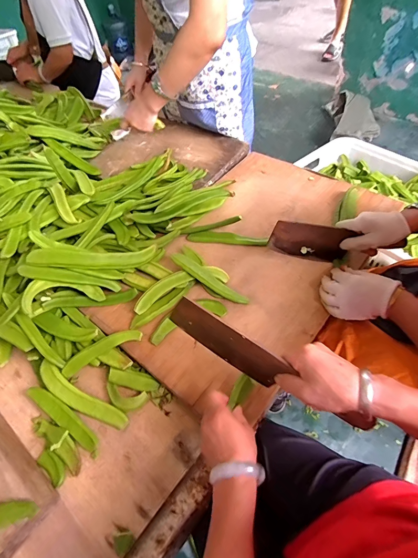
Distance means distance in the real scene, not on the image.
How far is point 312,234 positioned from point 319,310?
146 millimetres

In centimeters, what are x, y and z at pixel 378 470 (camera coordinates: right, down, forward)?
(27.4, 31.0, 51.2)

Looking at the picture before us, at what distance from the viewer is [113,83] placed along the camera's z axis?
1535 mm

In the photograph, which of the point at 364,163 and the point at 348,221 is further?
the point at 364,163

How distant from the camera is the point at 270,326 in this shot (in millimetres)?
590

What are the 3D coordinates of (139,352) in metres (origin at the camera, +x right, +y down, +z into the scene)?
(-0.127, 0.134, 0.579)

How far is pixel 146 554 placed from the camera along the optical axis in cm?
45.1

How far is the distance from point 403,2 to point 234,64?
1824 mm

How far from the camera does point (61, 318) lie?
640 mm

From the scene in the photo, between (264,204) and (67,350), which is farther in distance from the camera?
(264,204)

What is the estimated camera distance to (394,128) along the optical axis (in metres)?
2.191

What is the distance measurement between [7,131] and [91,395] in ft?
2.689

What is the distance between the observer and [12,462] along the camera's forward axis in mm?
477

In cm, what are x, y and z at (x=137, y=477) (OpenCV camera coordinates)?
(-10.8, 30.2, 48.0)

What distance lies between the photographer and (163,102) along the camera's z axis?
2.556 feet

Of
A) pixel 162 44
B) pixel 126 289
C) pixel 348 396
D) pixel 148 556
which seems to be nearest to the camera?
pixel 348 396

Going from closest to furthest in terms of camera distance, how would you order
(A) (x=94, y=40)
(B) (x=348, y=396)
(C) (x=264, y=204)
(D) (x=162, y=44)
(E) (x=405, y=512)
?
1. (B) (x=348, y=396)
2. (E) (x=405, y=512)
3. (C) (x=264, y=204)
4. (D) (x=162, y=44)
5. (A) (x=94, y=40)

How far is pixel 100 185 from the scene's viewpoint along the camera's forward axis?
0.874 m

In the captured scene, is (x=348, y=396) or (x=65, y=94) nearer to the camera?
(x=348, y=396)

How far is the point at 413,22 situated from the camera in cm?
192.0

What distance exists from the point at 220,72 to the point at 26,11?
3.058 feet

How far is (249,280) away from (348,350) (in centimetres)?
23.5

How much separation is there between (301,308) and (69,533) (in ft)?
1.644
